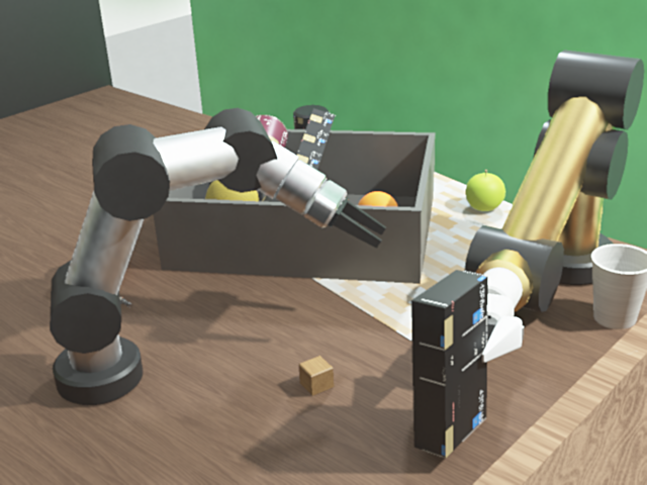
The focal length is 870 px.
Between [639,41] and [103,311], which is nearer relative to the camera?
[103,311]

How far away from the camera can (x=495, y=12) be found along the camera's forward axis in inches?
67.76

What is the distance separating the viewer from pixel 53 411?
1062mm

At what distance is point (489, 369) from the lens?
1100 millimetres

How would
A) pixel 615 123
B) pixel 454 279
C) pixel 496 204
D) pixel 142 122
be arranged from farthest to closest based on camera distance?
pixel 142 122, pixel 496 204, pixel 615 123, pixel 454 279

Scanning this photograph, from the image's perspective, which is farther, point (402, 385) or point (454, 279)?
point (402, 385)

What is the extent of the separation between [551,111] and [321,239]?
373 mm

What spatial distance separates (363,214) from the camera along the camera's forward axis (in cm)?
115.4

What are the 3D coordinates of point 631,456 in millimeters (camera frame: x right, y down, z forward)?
(214, 149, 608)

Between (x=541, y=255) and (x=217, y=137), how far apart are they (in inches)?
17.38

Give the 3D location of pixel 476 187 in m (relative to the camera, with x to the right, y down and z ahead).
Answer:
(0.255, -0.092, 1.453)

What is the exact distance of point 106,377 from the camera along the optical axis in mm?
1060

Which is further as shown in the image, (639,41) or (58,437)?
(639,41)

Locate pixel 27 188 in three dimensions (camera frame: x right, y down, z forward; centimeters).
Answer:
(-56.0, -10.2, 165.6)

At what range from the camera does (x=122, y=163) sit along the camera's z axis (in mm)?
944

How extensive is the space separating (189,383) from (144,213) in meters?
0.245

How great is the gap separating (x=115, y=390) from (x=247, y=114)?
1.261ft

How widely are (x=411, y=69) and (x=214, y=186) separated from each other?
74.4 cm

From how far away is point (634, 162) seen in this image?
1642 millimetres

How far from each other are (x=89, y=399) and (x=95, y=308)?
12.4cm

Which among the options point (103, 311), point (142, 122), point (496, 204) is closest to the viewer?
point (103, 311)

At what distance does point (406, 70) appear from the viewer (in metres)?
1.927

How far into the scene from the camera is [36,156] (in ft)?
5.903
